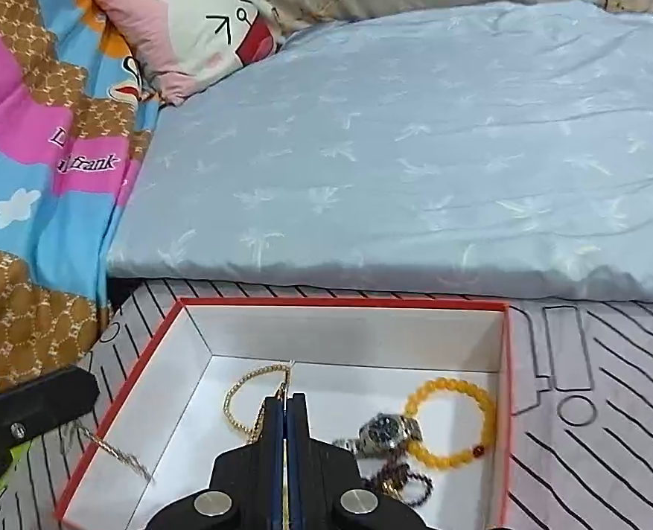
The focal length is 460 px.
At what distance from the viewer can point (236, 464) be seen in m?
0.09

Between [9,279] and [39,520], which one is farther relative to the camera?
[9,279]

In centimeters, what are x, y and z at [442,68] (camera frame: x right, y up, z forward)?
(18.7, 31.0, 66.9)

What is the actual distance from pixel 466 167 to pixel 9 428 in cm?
42.0

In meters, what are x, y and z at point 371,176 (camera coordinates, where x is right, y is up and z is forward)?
(0.045, 0.087, 0.450)

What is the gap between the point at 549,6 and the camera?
0.77 meters

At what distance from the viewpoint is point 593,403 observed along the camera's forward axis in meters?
0.25

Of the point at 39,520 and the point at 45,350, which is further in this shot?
the point at 45,350

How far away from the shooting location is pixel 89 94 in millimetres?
657

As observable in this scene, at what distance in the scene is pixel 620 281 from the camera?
291mm

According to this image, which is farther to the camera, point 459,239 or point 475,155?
point 475,155

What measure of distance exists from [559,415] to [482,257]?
0.13 metres

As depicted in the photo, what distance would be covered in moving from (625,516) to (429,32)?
879 mm

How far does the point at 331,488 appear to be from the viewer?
0.272ft

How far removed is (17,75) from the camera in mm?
519

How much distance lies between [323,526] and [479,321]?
214mm

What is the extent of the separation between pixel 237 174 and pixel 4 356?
0.33 m

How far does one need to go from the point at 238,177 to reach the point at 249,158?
4.3 cm

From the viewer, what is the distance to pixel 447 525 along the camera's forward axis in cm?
21.9

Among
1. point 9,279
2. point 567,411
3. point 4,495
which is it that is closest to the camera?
point 567,411

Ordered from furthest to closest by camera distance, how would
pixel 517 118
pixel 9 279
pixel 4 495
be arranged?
pixel 517 118
pixel 9 279
pixel 4 495

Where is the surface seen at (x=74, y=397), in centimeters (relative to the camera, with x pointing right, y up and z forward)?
(-8.9, -4.6, 14.2)

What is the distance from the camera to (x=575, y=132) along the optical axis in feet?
1.47
